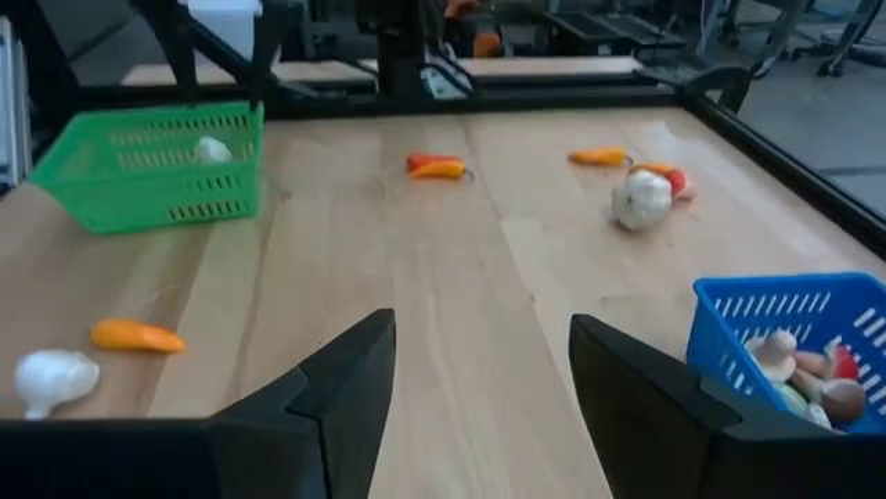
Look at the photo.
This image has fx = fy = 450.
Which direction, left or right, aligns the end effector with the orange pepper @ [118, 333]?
left
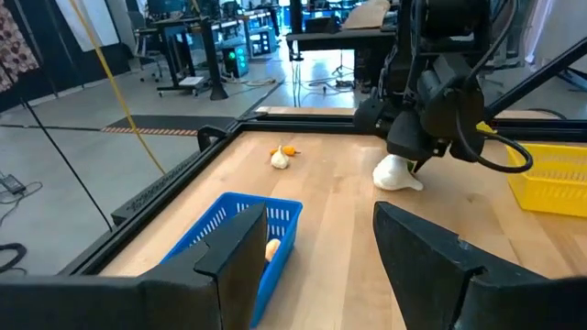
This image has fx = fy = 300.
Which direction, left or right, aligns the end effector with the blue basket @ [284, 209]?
left
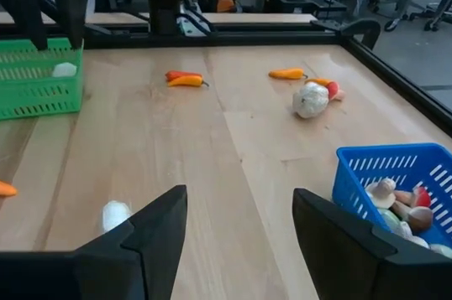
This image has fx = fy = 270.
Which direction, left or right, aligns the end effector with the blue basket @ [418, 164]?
right
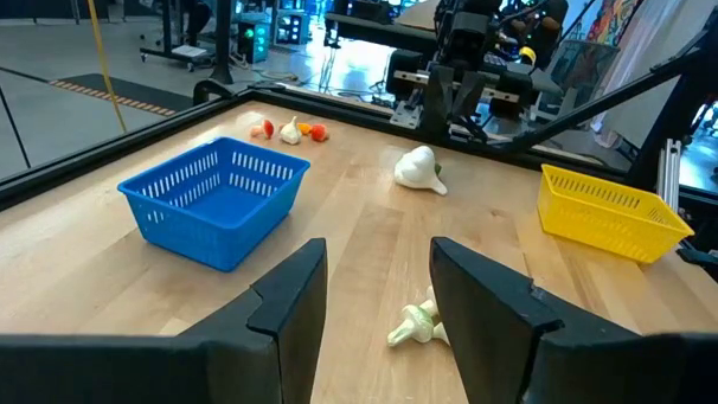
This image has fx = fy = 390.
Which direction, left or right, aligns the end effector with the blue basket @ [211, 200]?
left
